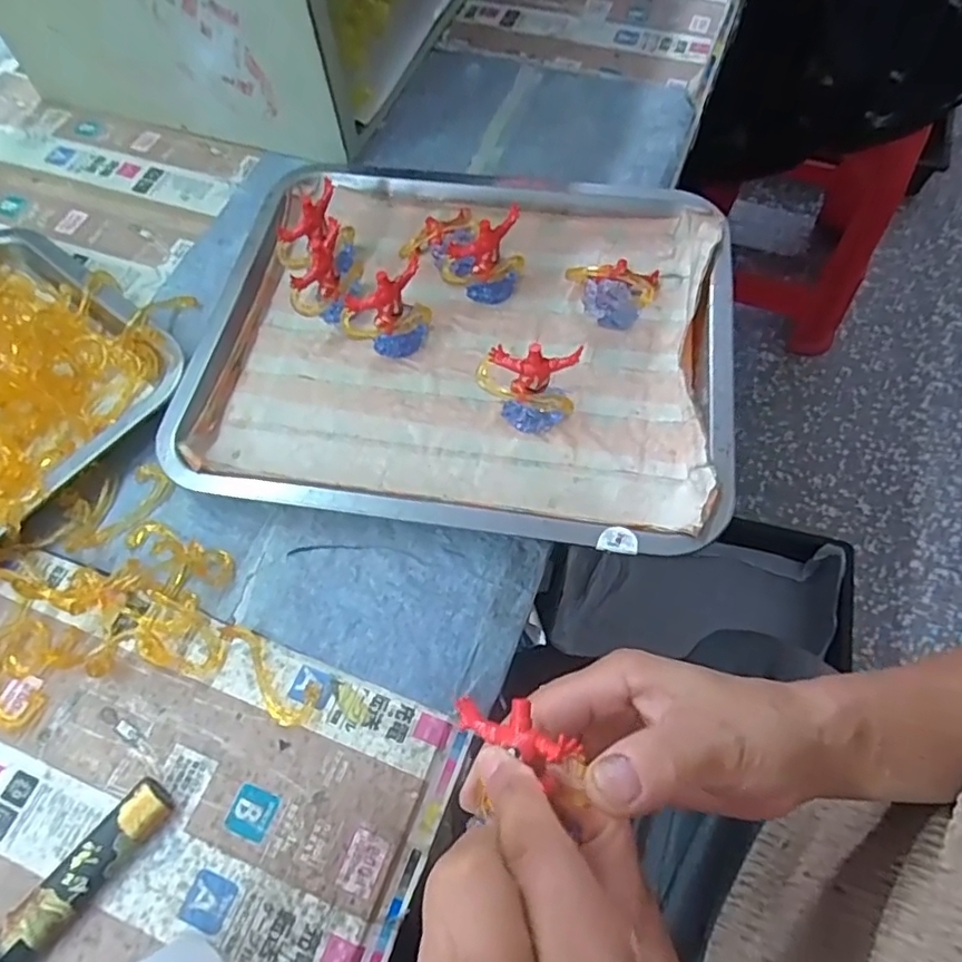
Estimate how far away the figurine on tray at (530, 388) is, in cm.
35.6
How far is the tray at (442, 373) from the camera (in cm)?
38.6
